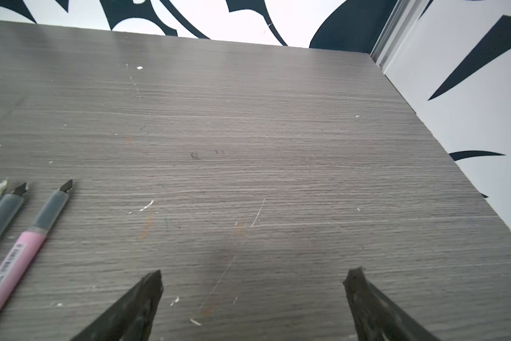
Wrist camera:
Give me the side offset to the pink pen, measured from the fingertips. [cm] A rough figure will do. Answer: It comes to 15 centimetres left.
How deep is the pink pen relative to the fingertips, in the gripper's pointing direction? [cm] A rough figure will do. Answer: Estimated 5 centimetres.
